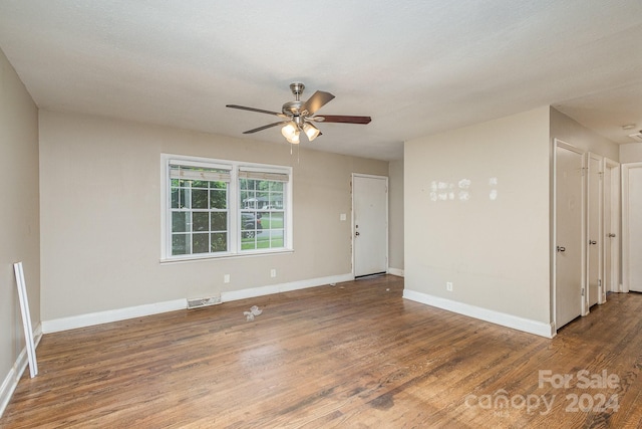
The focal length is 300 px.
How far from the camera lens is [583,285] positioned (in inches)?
151

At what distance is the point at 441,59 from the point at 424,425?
2502 mm

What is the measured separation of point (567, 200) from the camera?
139 inches

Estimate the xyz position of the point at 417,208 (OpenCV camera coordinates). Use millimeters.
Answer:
(1466, -91, 4602)

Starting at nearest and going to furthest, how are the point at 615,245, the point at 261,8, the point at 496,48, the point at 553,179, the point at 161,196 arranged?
the point at 261,8, the point at 496,48, the point at 553,179, the point at 161,196, the point at 615,245

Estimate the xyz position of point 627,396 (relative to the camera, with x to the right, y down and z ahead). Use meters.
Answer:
(2.21, 1.31, 2.19)

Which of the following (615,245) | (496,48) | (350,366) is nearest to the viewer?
(496,48)

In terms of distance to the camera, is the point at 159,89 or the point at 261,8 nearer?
the point at 261,8

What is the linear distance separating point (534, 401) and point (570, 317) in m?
2.06

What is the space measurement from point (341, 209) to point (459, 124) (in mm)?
2640

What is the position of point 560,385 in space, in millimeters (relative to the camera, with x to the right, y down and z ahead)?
(1836, 1309, 2332)

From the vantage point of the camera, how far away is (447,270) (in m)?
4.20

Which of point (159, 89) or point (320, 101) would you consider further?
point (159, 89)

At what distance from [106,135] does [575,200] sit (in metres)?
5.72

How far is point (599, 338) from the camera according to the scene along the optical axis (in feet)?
10.4

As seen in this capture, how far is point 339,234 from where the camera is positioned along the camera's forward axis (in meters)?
5.83

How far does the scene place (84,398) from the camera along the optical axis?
7.16ft

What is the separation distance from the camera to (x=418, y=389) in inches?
90.0

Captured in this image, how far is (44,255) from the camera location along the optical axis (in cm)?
334

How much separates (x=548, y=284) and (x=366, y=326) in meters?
2.00

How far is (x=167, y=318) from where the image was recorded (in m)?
3.79

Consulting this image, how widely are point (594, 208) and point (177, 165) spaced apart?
18.7ft

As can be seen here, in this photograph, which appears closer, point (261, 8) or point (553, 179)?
point (261, 8)
